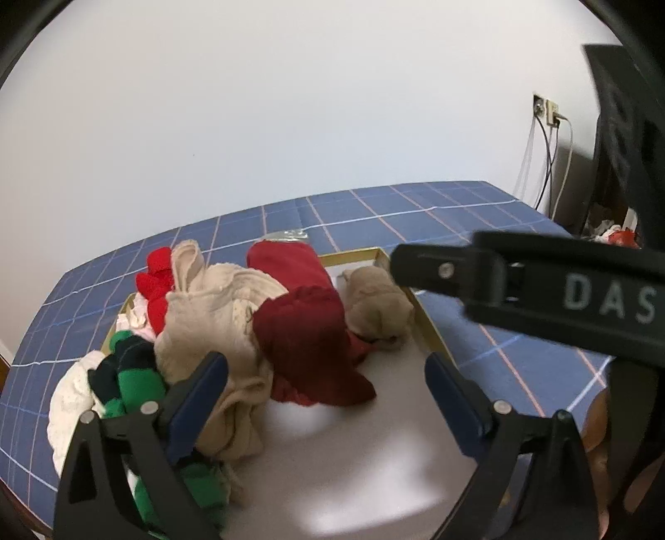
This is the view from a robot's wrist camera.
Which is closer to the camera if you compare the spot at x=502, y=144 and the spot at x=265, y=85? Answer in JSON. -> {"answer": "spot at x=265, y=85"}
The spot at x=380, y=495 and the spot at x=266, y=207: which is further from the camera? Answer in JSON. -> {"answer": "spot at x=266, y=207"}
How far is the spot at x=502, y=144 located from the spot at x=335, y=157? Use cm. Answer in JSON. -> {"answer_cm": 50.4}
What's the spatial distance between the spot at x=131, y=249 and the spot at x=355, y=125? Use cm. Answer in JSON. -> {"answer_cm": 51.6}
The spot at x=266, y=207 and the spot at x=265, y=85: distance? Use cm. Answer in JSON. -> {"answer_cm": 24.4}
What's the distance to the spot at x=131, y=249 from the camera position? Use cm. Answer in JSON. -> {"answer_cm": 40.0}
